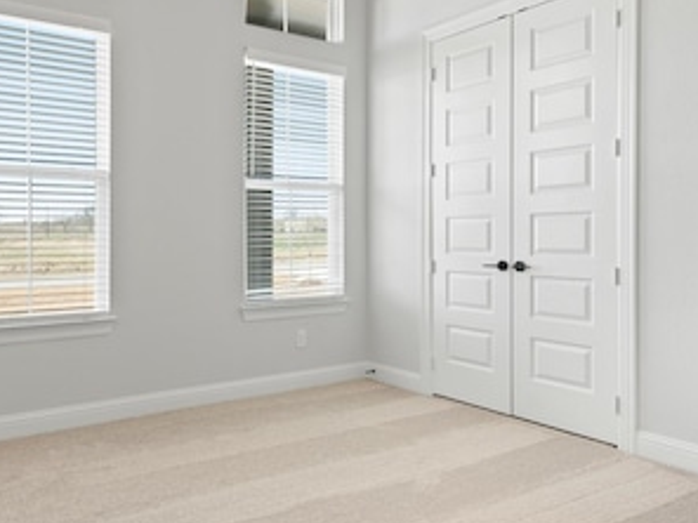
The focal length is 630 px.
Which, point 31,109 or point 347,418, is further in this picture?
point 347,418

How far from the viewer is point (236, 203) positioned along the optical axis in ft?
13.3

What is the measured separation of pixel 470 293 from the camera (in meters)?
4.19

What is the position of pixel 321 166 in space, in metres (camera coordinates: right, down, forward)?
(-0.23, -0.71, 4.62)

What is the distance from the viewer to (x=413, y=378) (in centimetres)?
452

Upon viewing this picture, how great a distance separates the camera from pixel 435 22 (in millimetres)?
4313

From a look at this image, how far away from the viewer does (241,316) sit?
4.11 m

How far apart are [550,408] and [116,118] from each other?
2.97m

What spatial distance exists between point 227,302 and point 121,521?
1882 millimetres

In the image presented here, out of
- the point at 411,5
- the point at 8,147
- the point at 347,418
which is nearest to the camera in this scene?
the point at 8,147

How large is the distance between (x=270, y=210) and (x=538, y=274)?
1.75 metres

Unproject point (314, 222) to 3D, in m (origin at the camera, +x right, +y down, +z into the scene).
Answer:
(-0.28, -0.29, 4.59)

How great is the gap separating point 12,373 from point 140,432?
0.76 metres

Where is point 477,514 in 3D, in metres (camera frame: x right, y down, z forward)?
(0.47, 0.97, 2.54)

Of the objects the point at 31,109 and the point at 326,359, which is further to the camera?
the point at 326,359

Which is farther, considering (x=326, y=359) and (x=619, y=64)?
(x=326, y=359)

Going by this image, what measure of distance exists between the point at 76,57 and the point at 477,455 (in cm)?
301

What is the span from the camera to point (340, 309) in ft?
15.4

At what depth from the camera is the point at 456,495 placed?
2.72 m

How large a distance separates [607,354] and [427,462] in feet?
3.71

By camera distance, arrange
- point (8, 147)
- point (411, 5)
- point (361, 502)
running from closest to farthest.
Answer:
point (361, 502), point (8, 147), point (411, 5)

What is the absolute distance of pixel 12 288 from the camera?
10.3ft

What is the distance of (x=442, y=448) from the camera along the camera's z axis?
332 centimetres
